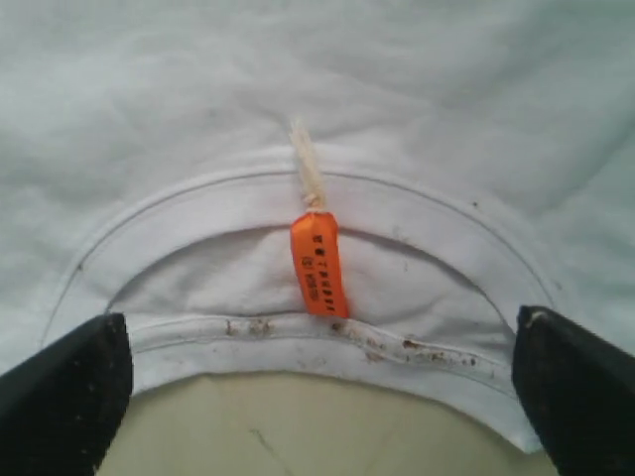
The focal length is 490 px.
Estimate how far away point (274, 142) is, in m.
0.16
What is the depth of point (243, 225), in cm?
17.2
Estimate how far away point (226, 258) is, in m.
0.18
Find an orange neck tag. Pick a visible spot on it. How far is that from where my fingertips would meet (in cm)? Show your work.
Where the fingertips would meet: at (322, 346), depth: about 12.0 cm
Orange neck tag: at (314, 230), depth: about 14.6 cm
Ahead = object depth - fingertip depth = 14.6 - 12.0 = 2.6 cm
Right of the fingertips: about -0.2 cm
Down from the fingertips: about -2.8 cm
Total distance = sqrt(ahead^2 + right^2 + down^2) = sqrt(2.6^2 + (-0.2)^2 + (-2.8)^2) = 3.8 cm
